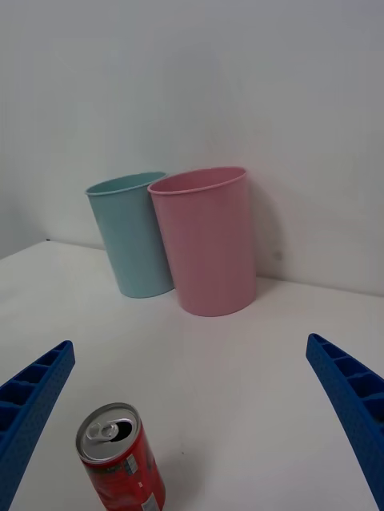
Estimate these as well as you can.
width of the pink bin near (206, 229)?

144 millimetres

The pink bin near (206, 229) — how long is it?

267 millimetres

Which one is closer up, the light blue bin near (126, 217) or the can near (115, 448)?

the can

